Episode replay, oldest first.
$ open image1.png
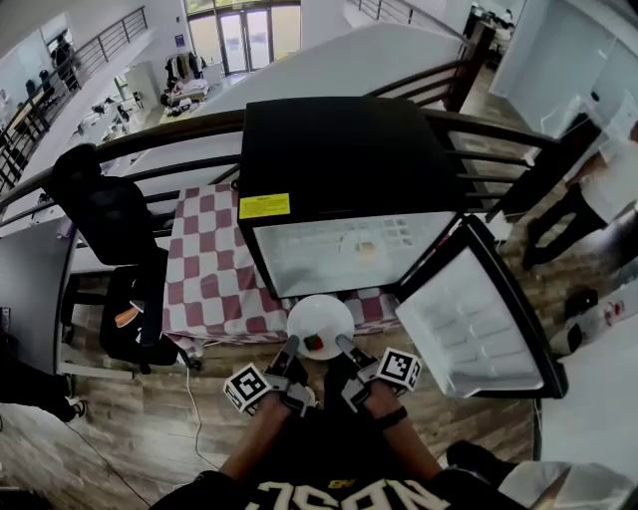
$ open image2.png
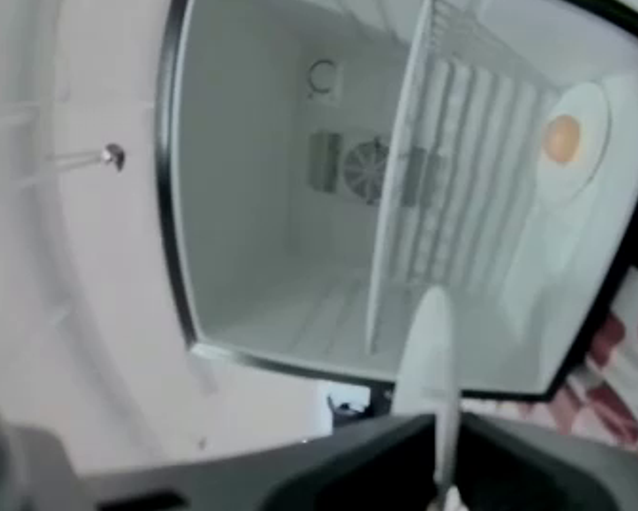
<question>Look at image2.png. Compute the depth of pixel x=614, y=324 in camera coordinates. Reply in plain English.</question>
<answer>Somewhere near 180 millimeters.</answer>
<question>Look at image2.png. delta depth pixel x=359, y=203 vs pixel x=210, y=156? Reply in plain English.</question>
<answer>My estimate is 132 millimeters.</answer>
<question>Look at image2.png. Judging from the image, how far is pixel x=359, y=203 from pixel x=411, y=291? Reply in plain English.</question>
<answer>It comes to 157 millimeters.</answer>
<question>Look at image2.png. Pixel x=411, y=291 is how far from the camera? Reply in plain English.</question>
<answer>Its depth is about 431 millimeters.</answer>
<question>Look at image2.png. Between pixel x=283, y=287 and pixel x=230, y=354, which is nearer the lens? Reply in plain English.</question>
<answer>Pretty sure it's pixel x=230, y=354.</answer>
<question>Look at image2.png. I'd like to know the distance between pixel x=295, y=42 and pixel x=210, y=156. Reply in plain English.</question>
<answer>It's about 201 millimeters.</answer>
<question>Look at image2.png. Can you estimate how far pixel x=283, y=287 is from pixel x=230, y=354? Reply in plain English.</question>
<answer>Straight line: 127 millimeters.</answer>
